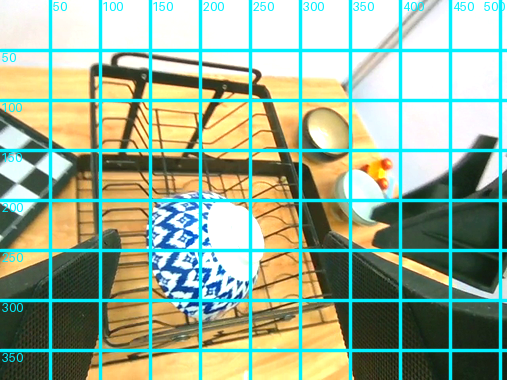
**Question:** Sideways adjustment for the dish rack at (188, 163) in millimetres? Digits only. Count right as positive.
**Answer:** -61

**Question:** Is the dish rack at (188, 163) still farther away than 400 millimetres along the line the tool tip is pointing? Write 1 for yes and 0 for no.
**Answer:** 0

